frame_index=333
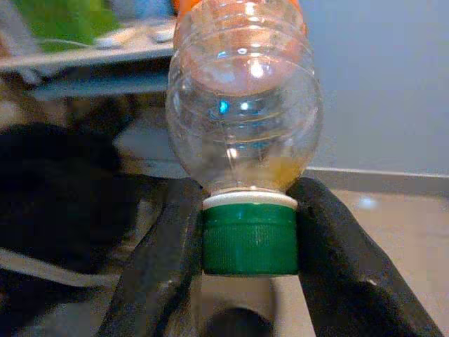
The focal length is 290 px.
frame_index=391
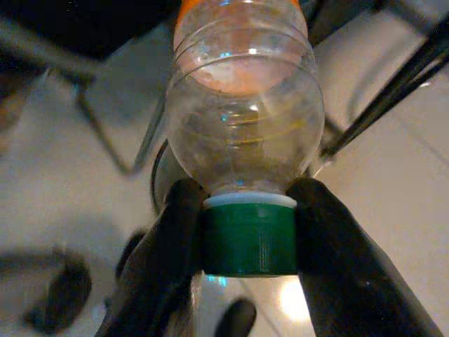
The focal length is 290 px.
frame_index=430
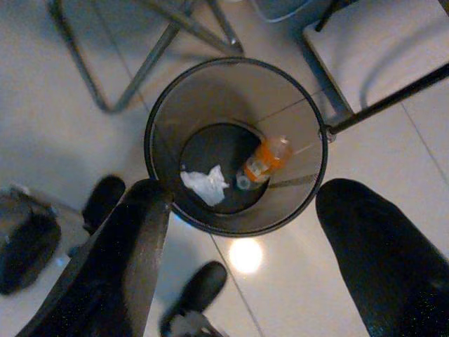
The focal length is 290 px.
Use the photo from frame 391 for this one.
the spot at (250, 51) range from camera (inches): 4
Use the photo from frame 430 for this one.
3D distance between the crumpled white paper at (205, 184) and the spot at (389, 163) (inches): 17
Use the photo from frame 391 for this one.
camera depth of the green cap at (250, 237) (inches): 3
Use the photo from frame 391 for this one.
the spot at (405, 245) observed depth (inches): 25
